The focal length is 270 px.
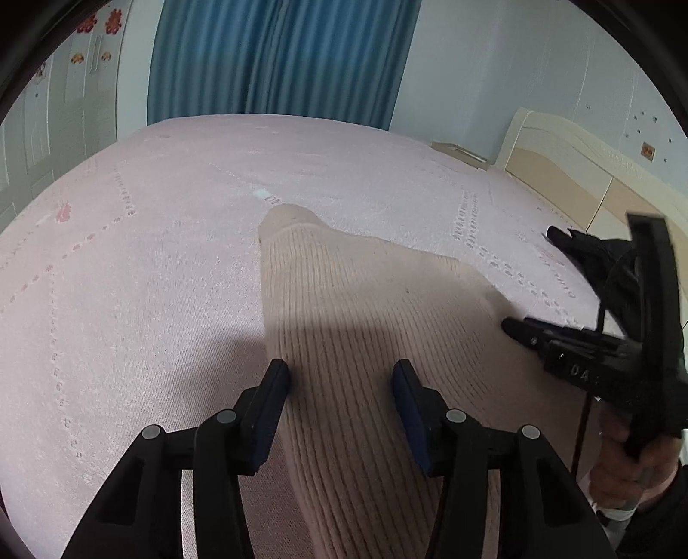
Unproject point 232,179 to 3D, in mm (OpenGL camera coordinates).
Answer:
(-174, 196, -383)

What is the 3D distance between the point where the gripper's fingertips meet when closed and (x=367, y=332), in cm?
2.7

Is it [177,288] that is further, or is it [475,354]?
[177,288]

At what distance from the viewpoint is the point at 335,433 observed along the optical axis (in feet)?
0.33

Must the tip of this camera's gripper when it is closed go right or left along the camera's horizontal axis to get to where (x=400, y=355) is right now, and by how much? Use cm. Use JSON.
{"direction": "right", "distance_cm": 3.4}

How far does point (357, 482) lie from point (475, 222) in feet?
1.68

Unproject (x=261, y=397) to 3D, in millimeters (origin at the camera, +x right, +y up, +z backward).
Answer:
(-27, -35, -87)

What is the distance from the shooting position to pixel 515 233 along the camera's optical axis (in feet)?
1.63

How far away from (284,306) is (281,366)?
5.2 centimetres

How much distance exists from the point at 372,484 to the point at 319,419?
0.04 m

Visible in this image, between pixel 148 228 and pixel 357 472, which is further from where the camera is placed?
pixel 148 228

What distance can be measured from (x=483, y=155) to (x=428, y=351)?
7.423ft

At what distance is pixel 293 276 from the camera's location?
0.18 meters

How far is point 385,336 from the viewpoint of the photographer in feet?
0.48

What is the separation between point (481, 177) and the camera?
0.93 metres

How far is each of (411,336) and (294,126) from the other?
0.99 metres

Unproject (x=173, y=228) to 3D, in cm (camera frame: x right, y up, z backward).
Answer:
(-19.1, 8.1, -25.9)

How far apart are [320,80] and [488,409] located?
2.07 m

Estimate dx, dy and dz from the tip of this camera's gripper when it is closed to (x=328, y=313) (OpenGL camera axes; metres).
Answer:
(-0.005, 0.026, -0.021)

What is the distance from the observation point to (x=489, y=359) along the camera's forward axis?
0.16m

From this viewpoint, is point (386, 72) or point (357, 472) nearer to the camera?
point (357, 472)

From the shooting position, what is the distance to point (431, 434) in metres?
0.07

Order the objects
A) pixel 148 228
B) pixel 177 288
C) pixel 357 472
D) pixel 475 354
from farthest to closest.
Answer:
1. pixel 148 228
2. pixel 177 288
3. pixel 475 354
4. pixel 357 472

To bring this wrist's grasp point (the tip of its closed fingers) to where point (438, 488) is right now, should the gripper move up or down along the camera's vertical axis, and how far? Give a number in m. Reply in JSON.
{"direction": "down", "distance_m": 0.041}

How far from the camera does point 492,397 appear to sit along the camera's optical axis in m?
0.14

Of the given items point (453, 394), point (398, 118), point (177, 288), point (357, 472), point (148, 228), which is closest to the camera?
point (357, 472)

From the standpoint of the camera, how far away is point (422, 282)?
0.20 metres
